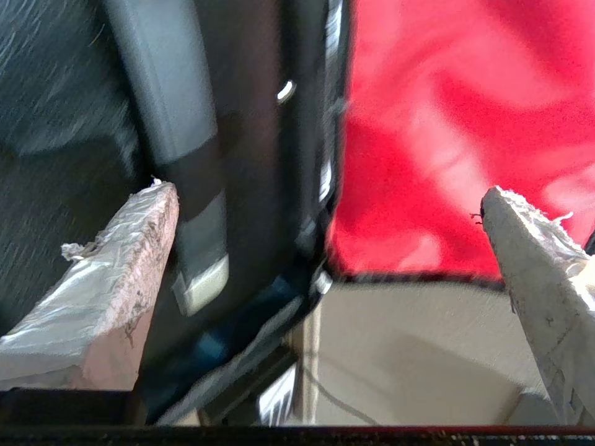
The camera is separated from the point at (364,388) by 23.2in.
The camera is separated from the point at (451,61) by 8.9in.
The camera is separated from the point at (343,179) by 11.1in.
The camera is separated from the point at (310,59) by 9.0in.
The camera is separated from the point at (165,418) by 9.0in.
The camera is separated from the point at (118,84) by 6.4in.
